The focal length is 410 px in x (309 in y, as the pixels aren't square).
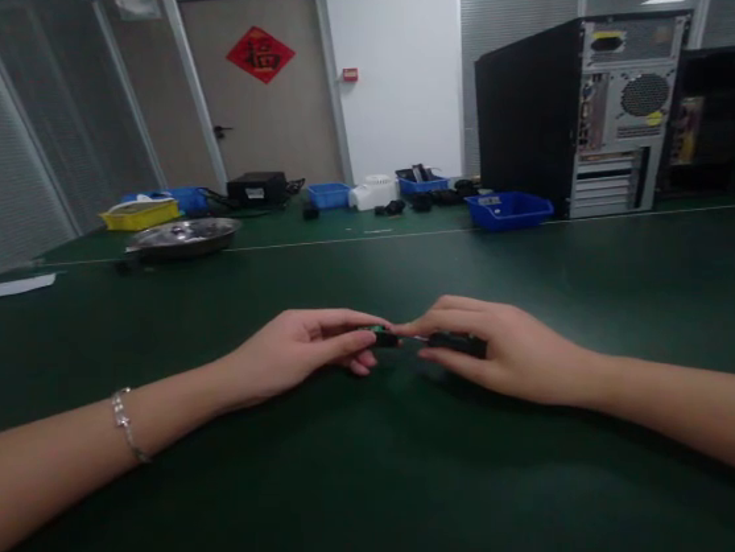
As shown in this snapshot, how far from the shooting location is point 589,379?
0.882ft

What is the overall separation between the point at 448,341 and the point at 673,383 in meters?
0.141

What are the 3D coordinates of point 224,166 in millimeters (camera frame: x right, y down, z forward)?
(-1308, -1322, 3601)

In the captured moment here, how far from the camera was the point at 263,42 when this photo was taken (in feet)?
9.024

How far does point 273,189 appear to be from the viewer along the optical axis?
1.103 meters

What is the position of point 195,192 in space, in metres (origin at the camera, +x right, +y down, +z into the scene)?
(-0.501, -0.323, 1.166)

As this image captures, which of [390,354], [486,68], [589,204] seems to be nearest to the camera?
[390,354]

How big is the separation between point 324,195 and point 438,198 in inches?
11.19

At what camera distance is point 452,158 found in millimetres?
3342

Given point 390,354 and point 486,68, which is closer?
point 390,354

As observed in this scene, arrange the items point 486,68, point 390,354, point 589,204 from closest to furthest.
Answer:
point 390,354 → point 589,204 → point 486,68

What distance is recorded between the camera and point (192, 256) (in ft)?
2.401

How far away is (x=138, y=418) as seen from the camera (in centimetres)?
26.7

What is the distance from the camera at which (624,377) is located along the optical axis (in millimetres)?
261

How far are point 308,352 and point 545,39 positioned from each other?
77.7cm

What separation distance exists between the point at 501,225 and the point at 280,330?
20.82 inches

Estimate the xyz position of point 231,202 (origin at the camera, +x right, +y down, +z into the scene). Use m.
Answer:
(-0.367, -0.265, 1.083)

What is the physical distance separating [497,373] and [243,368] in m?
0.172

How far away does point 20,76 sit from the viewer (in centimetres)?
277.8

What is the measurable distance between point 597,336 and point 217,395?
0.732 meters

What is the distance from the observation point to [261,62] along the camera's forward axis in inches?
113.29
